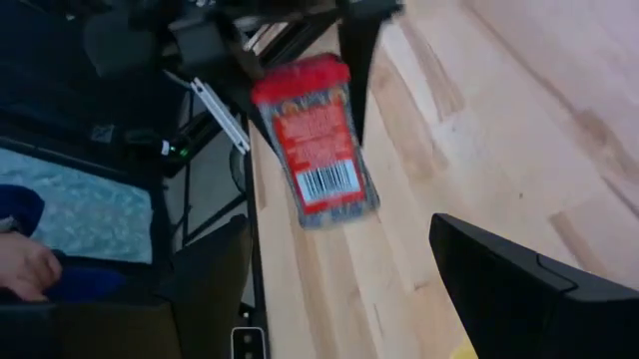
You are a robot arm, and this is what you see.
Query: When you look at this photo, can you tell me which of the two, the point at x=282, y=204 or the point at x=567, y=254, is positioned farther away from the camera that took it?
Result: The point at x=282, y=204.
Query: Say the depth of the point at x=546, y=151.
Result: Approximately 258 mm.
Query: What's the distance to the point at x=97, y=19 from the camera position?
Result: Approximately 145 mm.
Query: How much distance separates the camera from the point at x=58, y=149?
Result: Approximately 2318 mm.
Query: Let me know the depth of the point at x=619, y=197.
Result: Approximately 219 mm.
